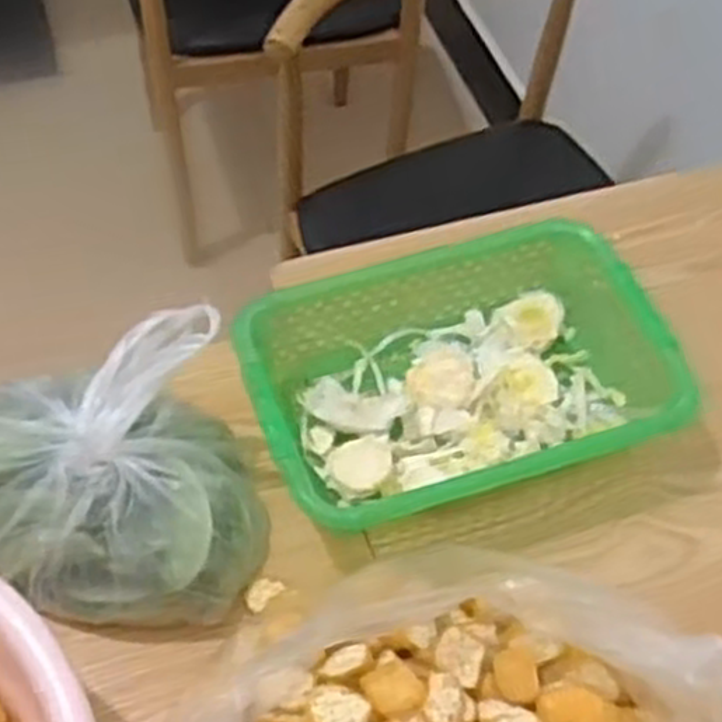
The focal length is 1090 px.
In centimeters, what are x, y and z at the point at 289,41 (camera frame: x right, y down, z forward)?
(-7.1, -31.3, 109.4)

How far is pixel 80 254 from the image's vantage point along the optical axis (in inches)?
83.22

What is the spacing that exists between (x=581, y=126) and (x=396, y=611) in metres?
1.08

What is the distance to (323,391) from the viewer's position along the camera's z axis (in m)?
0.74

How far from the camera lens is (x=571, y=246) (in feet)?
2.57

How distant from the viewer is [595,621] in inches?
22.48

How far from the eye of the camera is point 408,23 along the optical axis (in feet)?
4.91

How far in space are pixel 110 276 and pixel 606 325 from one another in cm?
150.8

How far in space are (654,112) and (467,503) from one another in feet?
2.90

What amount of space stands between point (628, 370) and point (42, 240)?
1.54 m

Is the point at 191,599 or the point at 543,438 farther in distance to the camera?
the point at 543,438

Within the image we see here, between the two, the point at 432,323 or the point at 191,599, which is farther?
the point at 432,323

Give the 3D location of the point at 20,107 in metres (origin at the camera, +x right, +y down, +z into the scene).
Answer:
(-0.647, -0.479, 2.076)

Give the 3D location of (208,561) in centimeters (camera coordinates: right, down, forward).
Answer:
(-9.1, 12.0, 64.2)

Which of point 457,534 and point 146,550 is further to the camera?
point 457,534

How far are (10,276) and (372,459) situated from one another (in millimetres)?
1503

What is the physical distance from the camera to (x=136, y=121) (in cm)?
218.6

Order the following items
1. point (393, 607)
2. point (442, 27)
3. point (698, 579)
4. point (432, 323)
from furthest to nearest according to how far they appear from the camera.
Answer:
point (442, 27) → point (432, 323) → point (698, 579) → point (393, 607)

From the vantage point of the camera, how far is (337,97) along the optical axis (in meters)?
1.96

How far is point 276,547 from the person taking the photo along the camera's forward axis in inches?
27.38

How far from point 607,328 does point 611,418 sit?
0.245 feet

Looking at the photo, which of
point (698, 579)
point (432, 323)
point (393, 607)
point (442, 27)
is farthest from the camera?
point (442, 27)

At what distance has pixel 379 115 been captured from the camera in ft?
6.47
